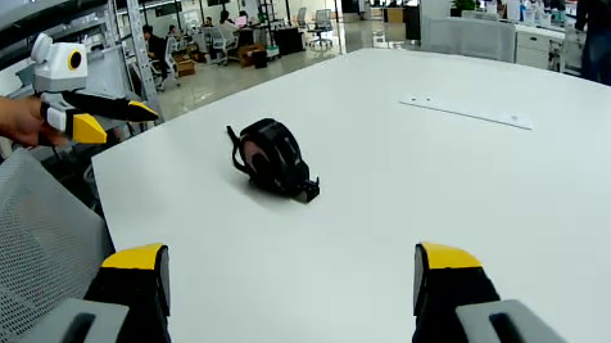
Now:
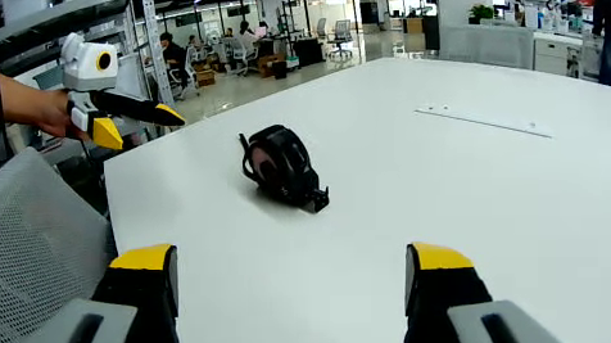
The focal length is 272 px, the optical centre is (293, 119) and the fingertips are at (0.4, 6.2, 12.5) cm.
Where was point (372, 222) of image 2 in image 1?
[364, 213]
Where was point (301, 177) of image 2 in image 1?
[293, 170]
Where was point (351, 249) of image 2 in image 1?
[345, 239]
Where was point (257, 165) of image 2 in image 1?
[249, 157]
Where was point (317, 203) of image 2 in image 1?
[309, 193]
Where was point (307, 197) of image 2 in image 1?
[299, 188]
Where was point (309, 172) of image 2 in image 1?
[300, 164]
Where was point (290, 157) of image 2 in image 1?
[282, 150]
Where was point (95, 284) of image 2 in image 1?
[88, 283]
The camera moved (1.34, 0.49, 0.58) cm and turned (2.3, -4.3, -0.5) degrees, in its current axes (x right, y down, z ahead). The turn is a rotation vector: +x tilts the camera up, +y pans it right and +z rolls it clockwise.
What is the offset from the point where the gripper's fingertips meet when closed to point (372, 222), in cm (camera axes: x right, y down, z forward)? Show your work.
Same point in image 1: (364, 213)
Lens distortion: too large to triangulate
Estimated depth ~ 26.1 cm
Right of the camera ~ 8.3 cm
Down from the camera ~ 10.8 cm
Offset = (right, down, depth) - fingertips = (8.3, 10.8, 26.1) - (0.4, 6.2, 12.5) = (7.9, 4.6, 13.6) cm
Between the fingers? no
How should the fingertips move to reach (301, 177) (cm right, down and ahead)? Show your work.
Same point in image 1: (293, 170)
Lens distortion: small
Without the rotation = (293, 170) rotated by (-2.3, 4.3, 0.5) degrees = (313, 182)
Parallax in x = 313 - 301 = 12 px
Pixels from centre = 313 - 293 = 20 px
Depth = (focal length * move right - pixels from centre * move ahead) / parallax = (272 * 1.34 - 20 * 0.58) / 12 = (364.48 - 11.6) / 12 = 352.88 / 12 = 29.4 cm
Right of the camera ~ 0.8 cm
Down from the camera ~ 6.4 cm
Offset = (right, down, depth) - fingertips = (0.8, 6.4, 29.4) - (0.4, 6.2, 12.5) = (0.4, 0.2, 16.9) cm
Between the fingers? no
